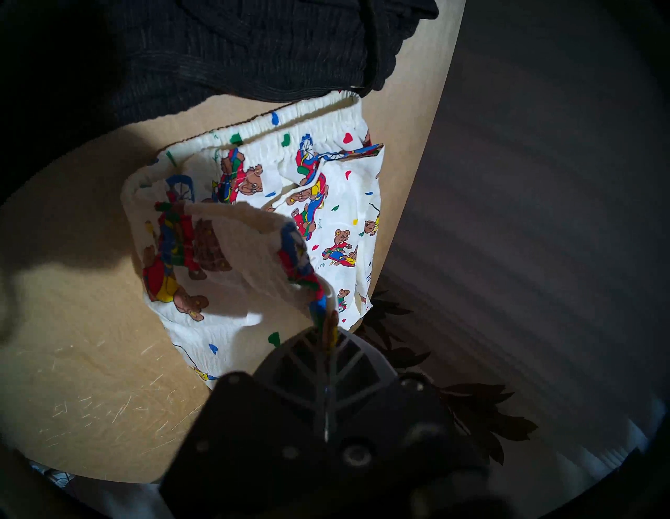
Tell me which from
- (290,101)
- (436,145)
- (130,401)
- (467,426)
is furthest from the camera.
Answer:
(467,426)

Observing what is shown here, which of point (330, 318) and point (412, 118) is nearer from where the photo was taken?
point (330, 318)

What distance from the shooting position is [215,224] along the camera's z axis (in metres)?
0.107

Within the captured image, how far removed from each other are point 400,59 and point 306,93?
0.122m

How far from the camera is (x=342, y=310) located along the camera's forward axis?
0.485m

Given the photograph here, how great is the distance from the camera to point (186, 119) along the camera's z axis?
122 millimetres

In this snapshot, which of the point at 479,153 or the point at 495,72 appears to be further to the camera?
the point at 479,153

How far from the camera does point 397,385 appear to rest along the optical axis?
0.242 ft

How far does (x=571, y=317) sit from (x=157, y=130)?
44.64 inches

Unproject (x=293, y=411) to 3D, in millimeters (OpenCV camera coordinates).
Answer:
(-10, 43, 67)

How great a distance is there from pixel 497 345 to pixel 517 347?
3.43 inches

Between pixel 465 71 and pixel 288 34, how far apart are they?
2.623ft

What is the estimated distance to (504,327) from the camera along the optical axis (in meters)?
0.965

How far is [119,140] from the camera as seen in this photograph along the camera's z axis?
103 millimetres

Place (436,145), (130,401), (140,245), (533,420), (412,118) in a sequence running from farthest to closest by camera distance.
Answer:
(533,420) > (436,145) > (412,118) > (130,401) > (140,245)

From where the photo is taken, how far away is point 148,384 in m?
0.215

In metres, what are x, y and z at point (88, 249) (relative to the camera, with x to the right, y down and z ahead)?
(-0.131, -0.004, 0.118)

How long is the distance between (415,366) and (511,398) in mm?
548

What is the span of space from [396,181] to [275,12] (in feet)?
0.907

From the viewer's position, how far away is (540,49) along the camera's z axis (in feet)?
1.547

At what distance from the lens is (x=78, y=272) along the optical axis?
11.9 cm

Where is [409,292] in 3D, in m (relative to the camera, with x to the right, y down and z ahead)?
(0.405, 0.176, 1.271)
